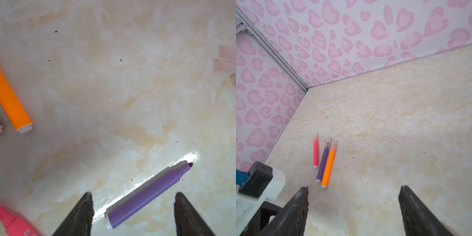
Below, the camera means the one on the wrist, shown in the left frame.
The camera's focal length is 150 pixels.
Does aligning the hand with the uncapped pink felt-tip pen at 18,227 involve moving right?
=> no
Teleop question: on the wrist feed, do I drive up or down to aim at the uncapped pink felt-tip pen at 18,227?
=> Down.
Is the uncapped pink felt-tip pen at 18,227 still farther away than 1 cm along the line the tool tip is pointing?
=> yes
